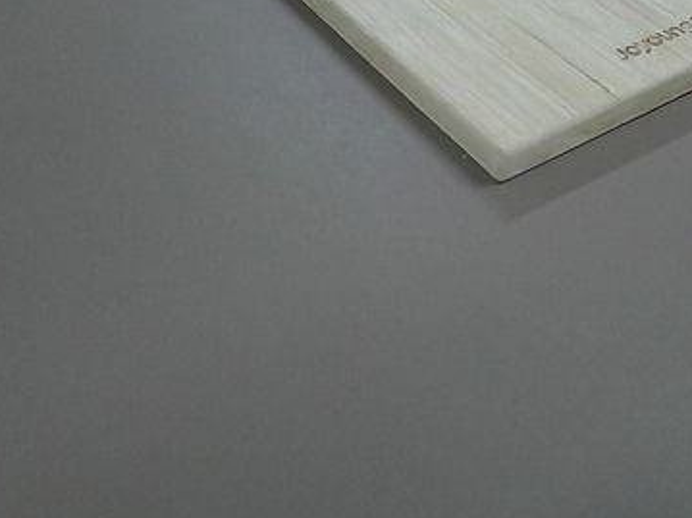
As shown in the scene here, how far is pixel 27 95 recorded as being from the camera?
42.4 cm

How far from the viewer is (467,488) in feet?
0.913

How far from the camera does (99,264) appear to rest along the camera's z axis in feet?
1.147

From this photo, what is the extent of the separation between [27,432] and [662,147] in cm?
27.4

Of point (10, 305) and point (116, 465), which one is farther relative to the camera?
point (10, 305)

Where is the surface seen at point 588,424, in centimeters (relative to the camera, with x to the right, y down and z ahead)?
(8.0, 5.5, 29.0)

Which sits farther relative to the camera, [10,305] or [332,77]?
[332,77]

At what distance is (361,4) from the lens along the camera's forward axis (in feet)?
1.421

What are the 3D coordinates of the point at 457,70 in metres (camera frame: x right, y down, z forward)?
(0.050, -0.085, 0.394)

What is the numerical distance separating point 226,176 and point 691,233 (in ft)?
0.629

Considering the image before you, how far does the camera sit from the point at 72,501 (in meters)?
0.284

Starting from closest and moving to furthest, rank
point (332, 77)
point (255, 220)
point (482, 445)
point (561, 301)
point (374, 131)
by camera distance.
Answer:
point (482, 445) < point (561, 301) < point (255, 220) < point (374, 131) < point (332, 77)

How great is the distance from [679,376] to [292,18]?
0.882 feet

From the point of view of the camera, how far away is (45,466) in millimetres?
293

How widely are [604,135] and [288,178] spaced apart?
0.140 m

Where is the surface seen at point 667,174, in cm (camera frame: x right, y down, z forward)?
(13.6, -3.6, 36.7)

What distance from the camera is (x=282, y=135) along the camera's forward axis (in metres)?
0.395

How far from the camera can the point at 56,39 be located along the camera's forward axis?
0.454 m

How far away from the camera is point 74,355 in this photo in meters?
0.321

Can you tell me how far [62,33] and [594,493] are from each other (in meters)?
0.342

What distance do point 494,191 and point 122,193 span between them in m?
0.154

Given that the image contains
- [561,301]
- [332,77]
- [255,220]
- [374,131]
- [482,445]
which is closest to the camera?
[482,445]
